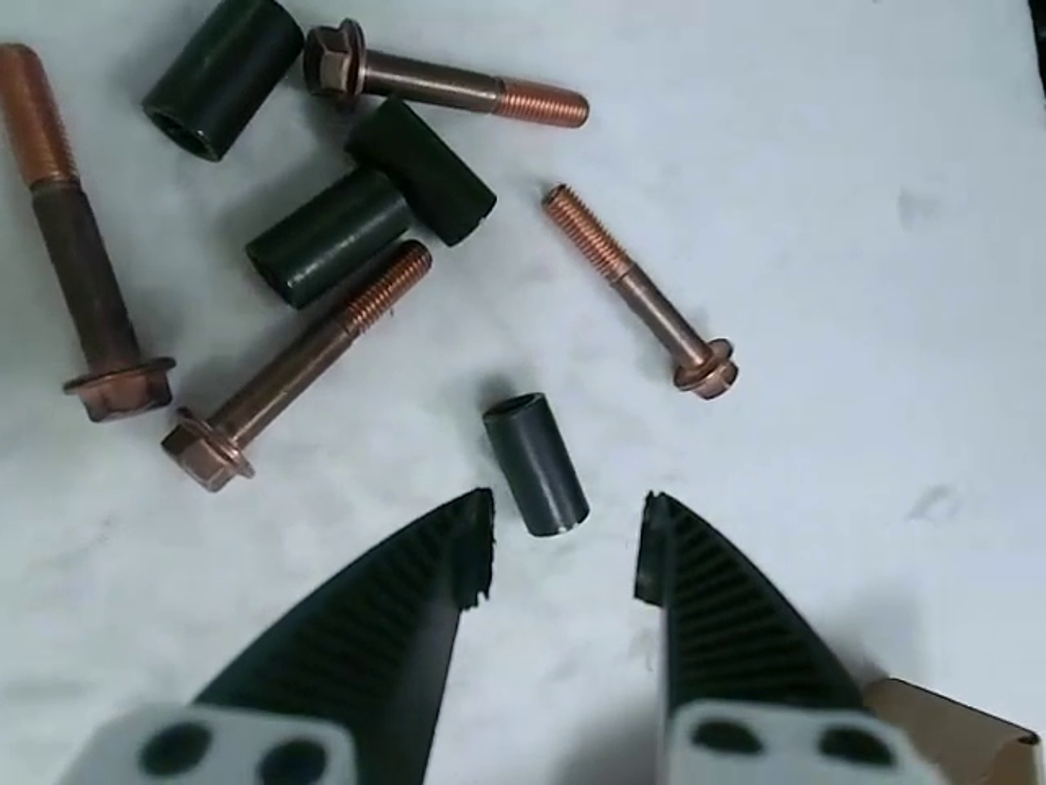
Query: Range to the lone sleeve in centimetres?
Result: 18 cm
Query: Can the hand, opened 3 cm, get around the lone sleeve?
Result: yep
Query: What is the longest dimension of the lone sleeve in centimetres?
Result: 4 cm
